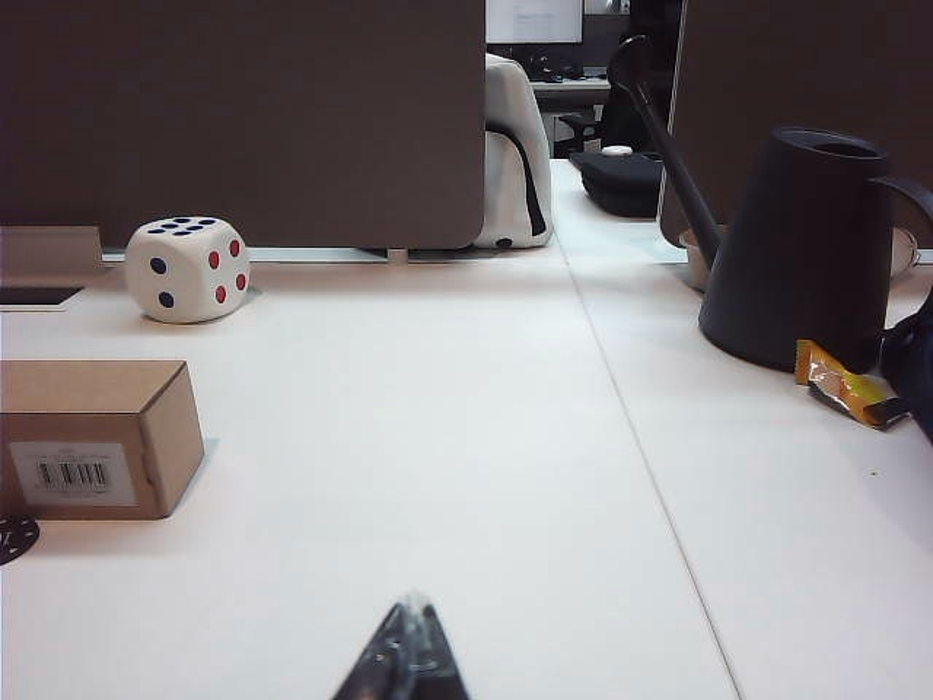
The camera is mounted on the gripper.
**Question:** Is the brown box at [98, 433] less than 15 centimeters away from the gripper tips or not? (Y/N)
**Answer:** N

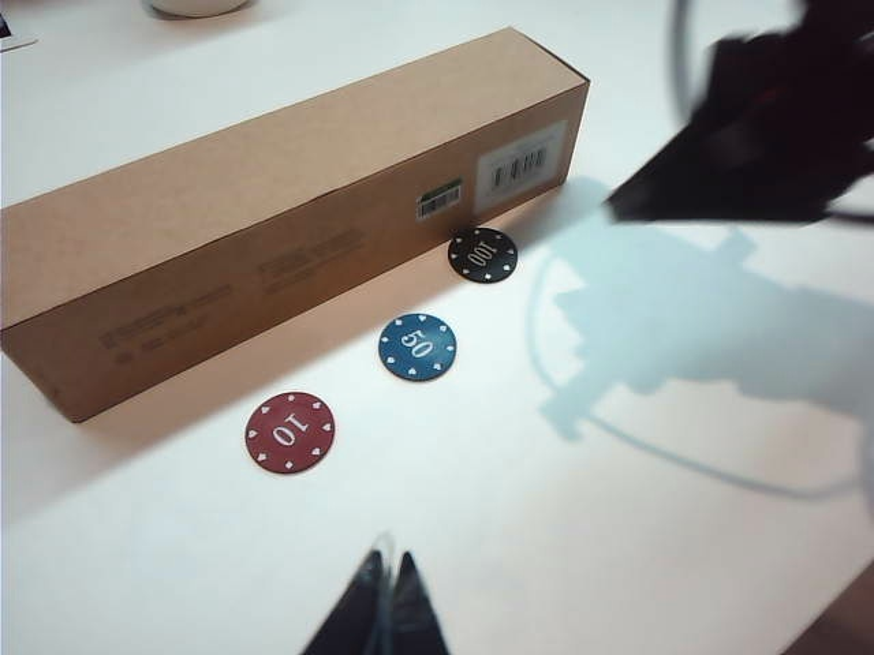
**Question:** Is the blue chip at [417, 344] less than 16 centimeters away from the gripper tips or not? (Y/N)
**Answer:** N

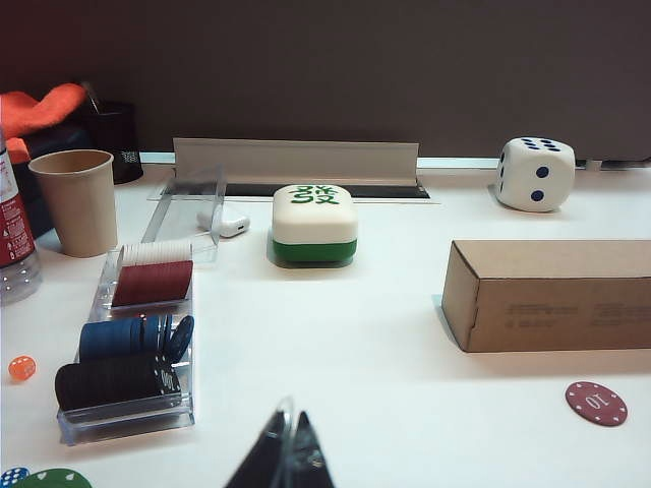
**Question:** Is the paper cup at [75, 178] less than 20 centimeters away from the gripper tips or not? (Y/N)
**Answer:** N

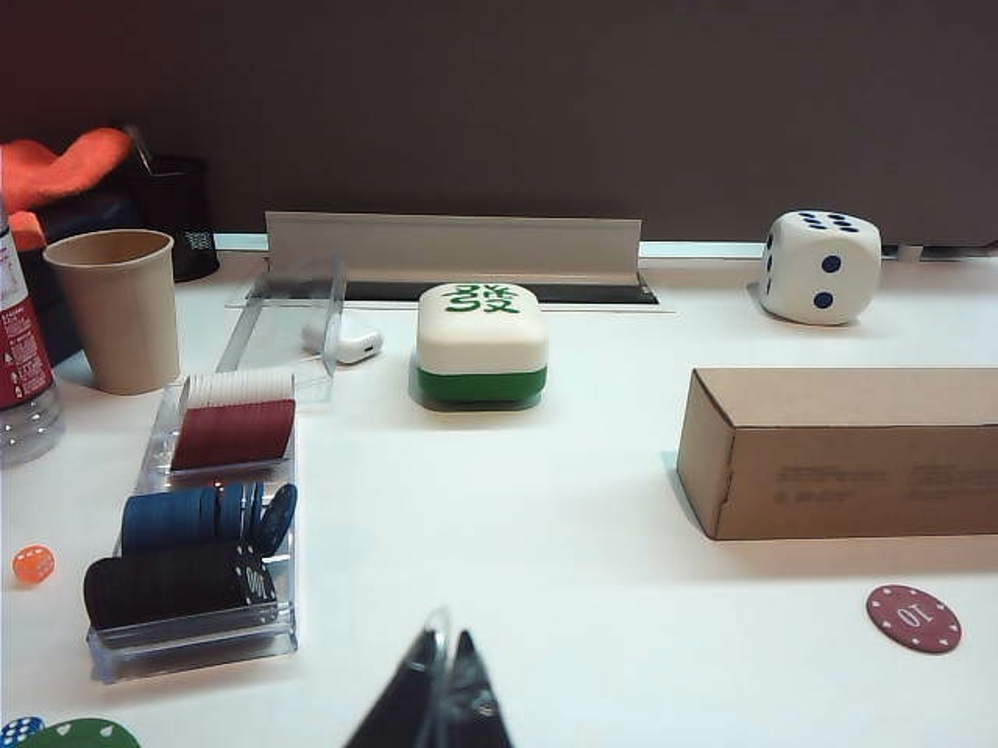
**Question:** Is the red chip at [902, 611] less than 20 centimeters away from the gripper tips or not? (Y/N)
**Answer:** N

